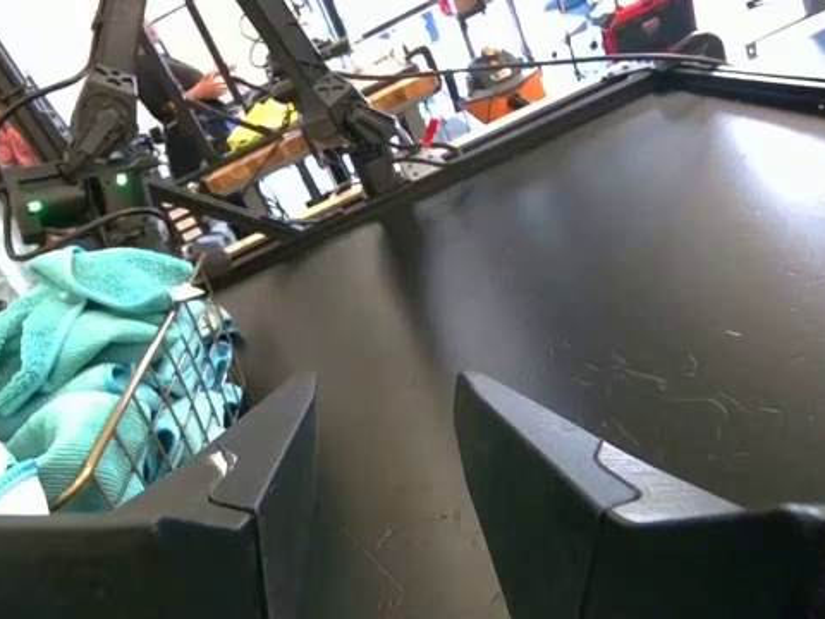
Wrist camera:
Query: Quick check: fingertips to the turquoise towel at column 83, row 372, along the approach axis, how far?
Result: Around 0.174 m
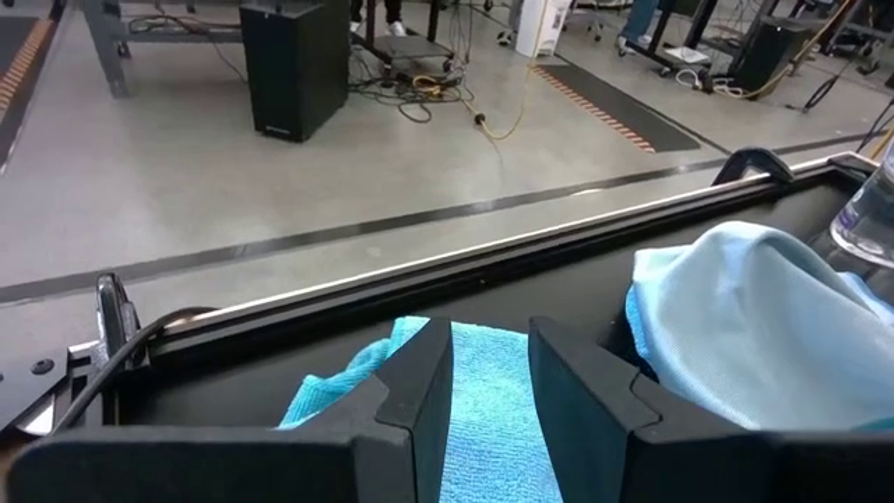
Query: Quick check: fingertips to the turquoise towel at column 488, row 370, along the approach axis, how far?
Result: Around 0.111 m
